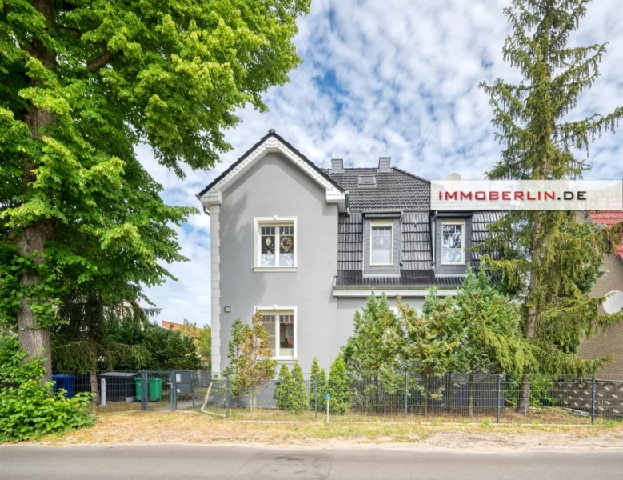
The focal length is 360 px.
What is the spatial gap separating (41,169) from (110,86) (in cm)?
290

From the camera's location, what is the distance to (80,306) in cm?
1218

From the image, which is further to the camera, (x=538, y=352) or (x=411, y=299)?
(x=411, y=299)

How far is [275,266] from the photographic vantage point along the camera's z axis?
38.8 ft

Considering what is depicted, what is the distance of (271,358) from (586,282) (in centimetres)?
956

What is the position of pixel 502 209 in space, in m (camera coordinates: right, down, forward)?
(6.13, -0.99, 11.51)

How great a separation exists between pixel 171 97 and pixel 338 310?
7800 mm

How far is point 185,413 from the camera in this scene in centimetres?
1056

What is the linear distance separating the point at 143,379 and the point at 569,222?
1309 cm

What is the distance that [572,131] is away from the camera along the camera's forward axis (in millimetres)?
9430

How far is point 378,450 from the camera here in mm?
6973

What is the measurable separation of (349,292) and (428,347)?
120 inches

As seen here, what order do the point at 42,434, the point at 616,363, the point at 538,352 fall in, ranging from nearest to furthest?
the point at 42,434 → the point at 538,352 → the point at 616,363

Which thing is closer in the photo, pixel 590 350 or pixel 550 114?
pixel 550 114

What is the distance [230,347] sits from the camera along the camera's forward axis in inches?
410

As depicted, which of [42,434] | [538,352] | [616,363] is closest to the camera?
[42,434]

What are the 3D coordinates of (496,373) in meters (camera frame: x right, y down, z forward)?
(5.07, 3.65, 9.84)

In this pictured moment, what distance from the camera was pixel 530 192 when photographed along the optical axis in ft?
32.1

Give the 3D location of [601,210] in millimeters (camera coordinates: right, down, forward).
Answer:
(8172, -824, 10125)

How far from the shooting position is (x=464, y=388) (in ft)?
32.1

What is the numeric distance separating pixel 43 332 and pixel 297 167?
8.29 meters

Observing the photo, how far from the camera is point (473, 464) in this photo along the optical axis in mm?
6289
